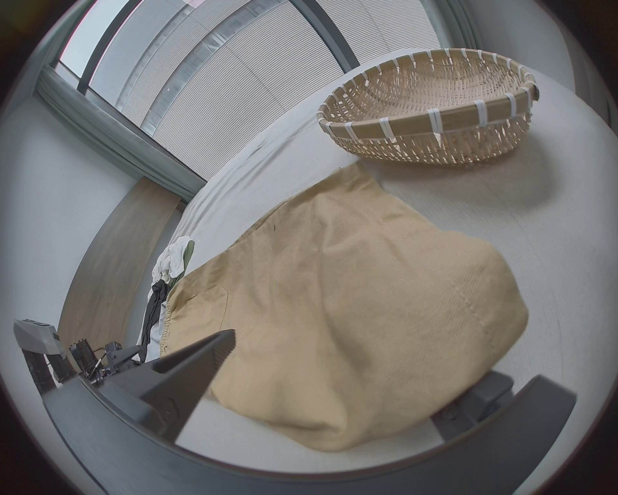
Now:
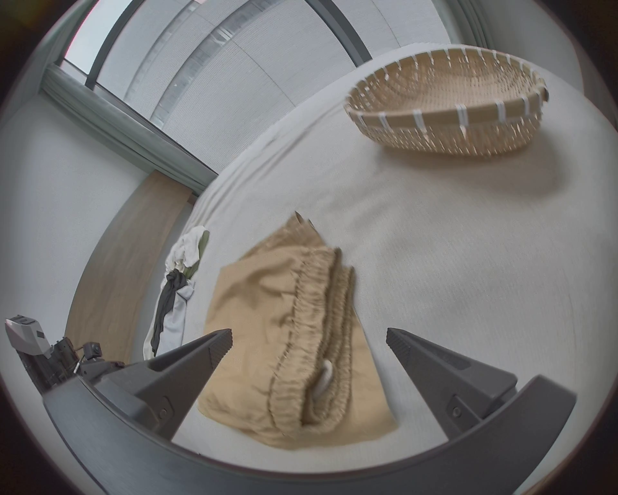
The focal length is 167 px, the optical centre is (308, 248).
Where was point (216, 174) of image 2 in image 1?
[205, 182]
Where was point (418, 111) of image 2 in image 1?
[385, 119]
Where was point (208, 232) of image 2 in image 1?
[193, 242]
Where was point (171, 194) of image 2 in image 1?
[160, 202]
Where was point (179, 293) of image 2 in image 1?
[164, 305]
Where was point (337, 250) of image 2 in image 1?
moved
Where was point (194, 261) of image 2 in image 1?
[179, 272]
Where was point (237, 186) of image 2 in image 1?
[222, 195]
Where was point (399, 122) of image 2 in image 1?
[368, 132]
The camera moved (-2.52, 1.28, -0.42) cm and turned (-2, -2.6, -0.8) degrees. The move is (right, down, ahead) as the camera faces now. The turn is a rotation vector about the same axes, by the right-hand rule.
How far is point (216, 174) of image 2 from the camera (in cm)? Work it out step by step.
Same point in image 1: (205, 182)
Lens distortion: too large to triangulate
Depth ≈ 118.9 cm
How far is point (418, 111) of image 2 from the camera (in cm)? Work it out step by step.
Same point in image 1: (385, 119)
Lens distortion: too large to triangulate
Depth ≈ 9.0 cm
